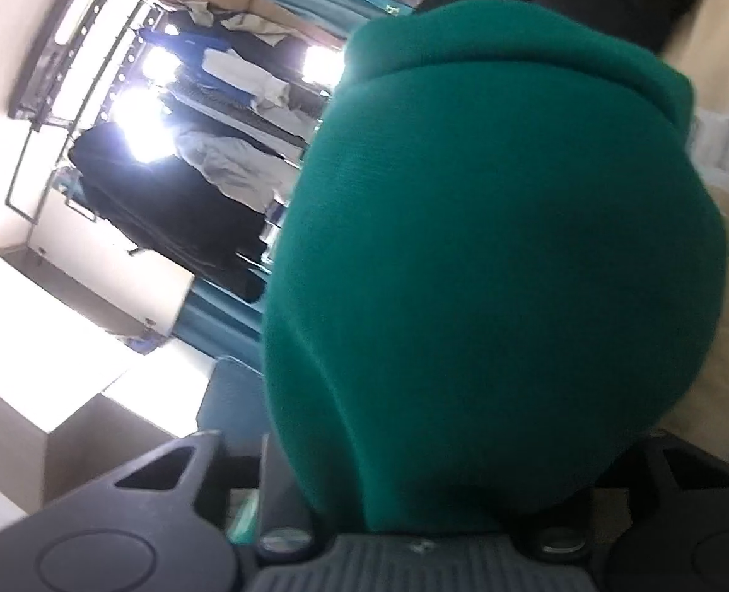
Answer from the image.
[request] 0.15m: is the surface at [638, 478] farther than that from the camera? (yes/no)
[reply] no
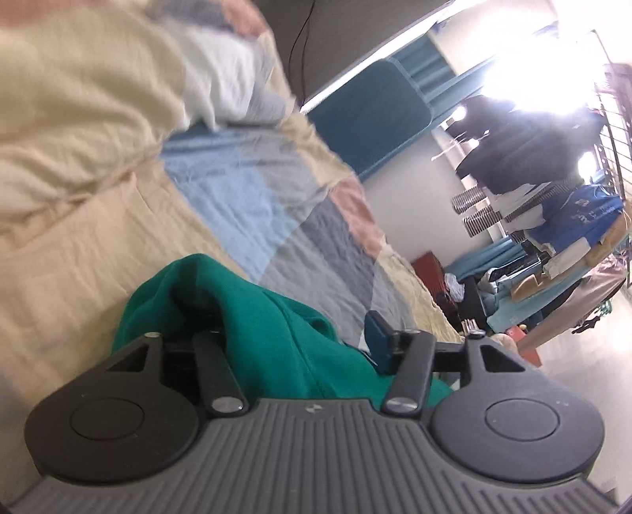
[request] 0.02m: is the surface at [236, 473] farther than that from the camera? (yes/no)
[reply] yes
